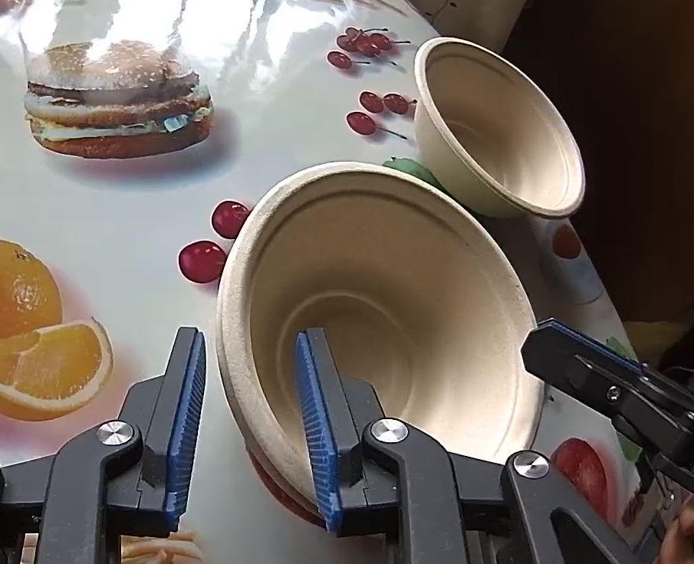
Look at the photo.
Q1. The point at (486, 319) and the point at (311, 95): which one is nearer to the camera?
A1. The point at (486, 319).

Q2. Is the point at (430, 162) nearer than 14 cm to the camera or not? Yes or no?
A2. No.

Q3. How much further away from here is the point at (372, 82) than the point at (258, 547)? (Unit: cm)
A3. About 14.5 cm.

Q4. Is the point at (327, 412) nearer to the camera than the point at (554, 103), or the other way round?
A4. The point at (327, 412).

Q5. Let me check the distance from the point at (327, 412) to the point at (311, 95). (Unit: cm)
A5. About 21.6 cm.

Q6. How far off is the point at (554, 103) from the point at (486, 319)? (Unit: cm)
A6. About 86.9 cm.

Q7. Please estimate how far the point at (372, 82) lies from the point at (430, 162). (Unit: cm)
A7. About 8.2 cm.

